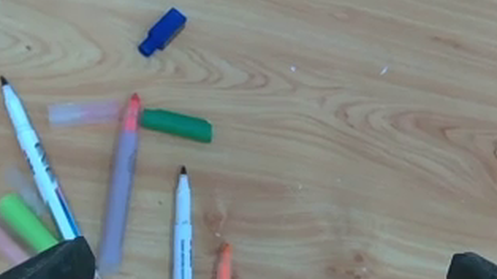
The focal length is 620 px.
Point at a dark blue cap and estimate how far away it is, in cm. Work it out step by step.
Location: (168, 27)
Edges: (142, 53), (181, 14)
Size in pixels = sqrt((181 - 142)**2 + (53 - 14)**2) = 55 px
Real size ~ 3.4 cm
Distance = focal length * real size / size in pixels = 620 * 3.4 / 55 = 38.3 cm
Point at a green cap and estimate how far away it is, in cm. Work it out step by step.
Location: (160, 119)
Edges: (141, 115), (210, 132)
Size in pixels = sqrt((210 - 141)**2 + (132 - 115)**2) = 71 px
Real size ~ 4.1 cm
Distance = focal length * real size / size in pixels = 620 * 4.1 / 71 = 35.8 cm
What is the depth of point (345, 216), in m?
0.383
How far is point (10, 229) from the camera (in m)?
0.325
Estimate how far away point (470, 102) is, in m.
0.430
